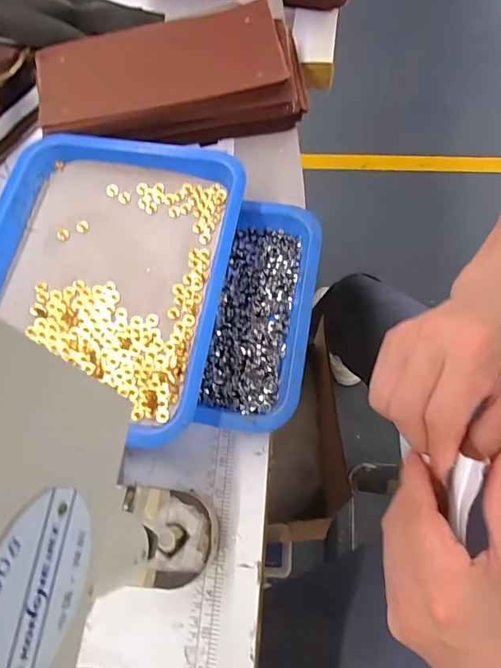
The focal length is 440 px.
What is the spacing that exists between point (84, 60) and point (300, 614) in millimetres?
630

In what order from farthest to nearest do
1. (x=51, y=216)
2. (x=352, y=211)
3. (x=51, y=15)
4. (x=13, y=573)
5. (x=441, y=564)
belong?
(x=352, y=211), (x=51, y=15), (x=51, y=216), (x=441, y=564), (x=13, y=573)

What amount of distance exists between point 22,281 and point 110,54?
0.246 metres

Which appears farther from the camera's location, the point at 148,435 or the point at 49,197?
the point at 49,197

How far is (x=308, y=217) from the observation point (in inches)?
16.74

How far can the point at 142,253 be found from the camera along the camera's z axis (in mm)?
430

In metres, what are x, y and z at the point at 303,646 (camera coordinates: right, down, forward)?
(0.056, 0.330, 0.450)

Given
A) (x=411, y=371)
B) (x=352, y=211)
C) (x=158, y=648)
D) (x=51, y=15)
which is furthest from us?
(x=352, y=211)

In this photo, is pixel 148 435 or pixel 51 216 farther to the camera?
pixel 51 216

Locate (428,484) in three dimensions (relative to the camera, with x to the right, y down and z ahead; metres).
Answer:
(0.101, 0.085, 0.241)

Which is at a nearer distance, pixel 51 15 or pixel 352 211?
pixel 51 15

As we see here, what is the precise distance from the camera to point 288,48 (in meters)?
0.493

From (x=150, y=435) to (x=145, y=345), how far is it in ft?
0.284

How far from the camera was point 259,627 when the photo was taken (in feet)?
1.094

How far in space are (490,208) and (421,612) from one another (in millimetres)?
1391

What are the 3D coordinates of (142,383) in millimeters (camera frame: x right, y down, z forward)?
(-89, 43, 377)

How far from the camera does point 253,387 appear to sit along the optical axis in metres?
0.394

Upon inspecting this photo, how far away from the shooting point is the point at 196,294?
0.405m

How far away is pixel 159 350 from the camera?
38.8cm

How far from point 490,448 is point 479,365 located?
52mm

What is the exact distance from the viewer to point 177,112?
1.524 feet

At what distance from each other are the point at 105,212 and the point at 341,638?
50.6 cm

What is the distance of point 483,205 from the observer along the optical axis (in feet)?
4.344
